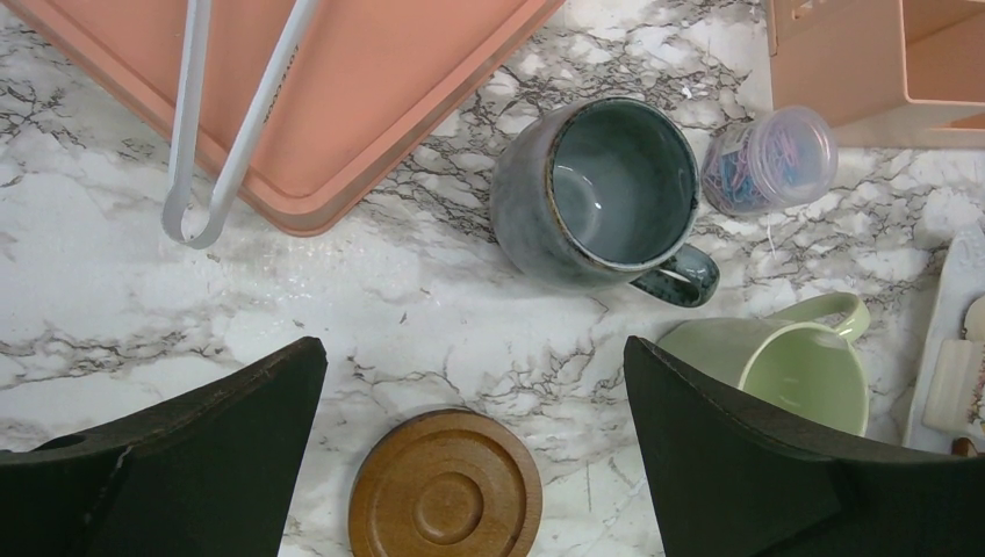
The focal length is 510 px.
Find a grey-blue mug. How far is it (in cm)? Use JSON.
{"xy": [610, 186], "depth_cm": 30.0}
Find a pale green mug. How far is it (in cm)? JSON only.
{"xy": [802, 371], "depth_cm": 29.3}
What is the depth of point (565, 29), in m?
0.32
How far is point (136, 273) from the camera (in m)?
0.25
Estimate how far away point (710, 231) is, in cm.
34.3
